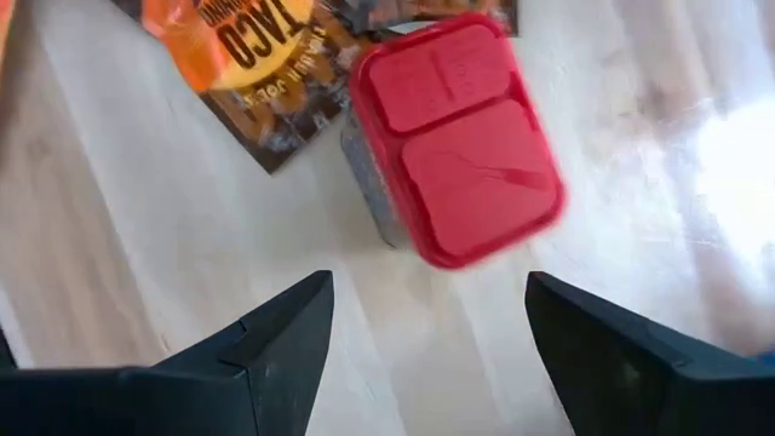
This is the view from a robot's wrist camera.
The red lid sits 11 cm from the camera.
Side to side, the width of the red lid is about 5 cm.
